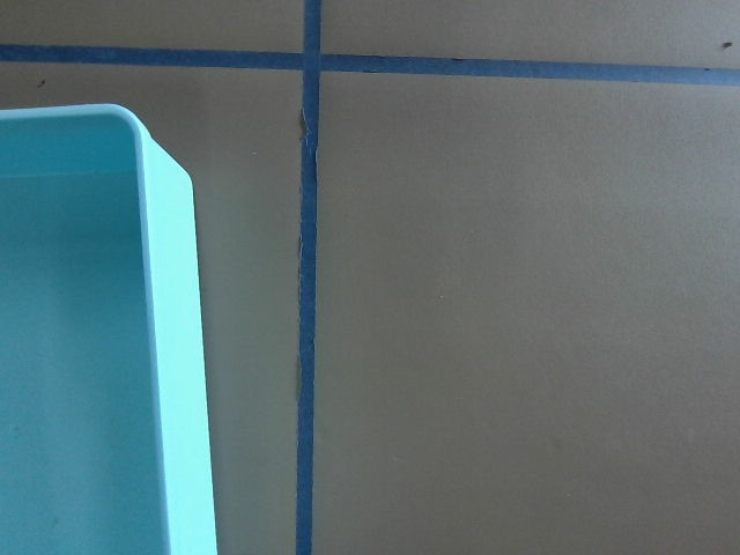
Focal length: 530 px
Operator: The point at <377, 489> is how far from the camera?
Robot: 34.7 centimeters.
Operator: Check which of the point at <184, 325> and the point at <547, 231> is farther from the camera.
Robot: I think the point at <547, 231>.
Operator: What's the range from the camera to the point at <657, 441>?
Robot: Maybe 35.5 centimeters.
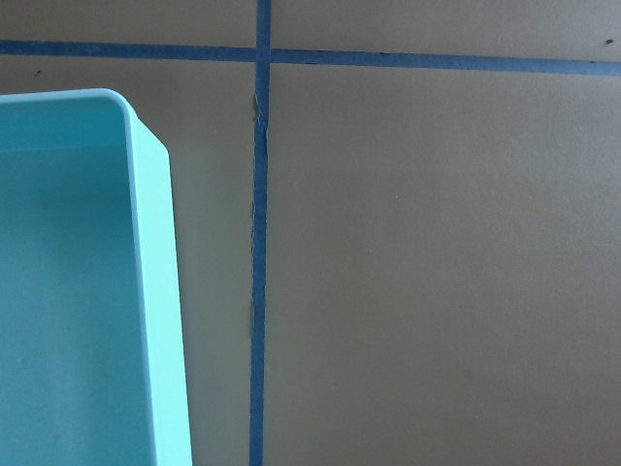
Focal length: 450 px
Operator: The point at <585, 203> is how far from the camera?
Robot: 35.2 centimeters.
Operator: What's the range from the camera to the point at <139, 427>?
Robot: Maybe 33.6 centimeters.
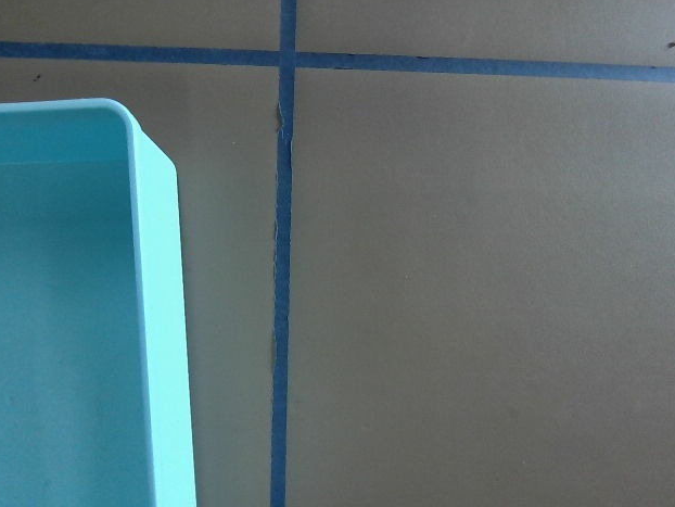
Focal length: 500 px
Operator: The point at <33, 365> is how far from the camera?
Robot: 32.8 centimeters.
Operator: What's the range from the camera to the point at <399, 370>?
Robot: Maybe 34.9 centimeters.
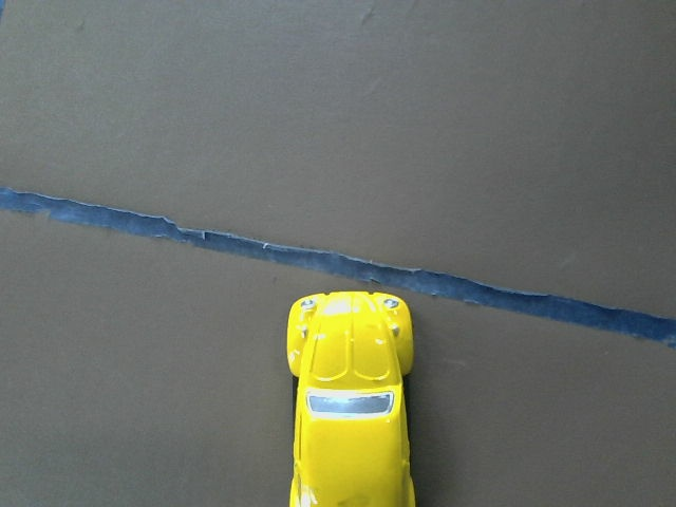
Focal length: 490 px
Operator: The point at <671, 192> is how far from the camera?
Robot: 20.2 centimeters.
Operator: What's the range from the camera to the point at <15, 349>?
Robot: Maybe 20.6 centimeters.
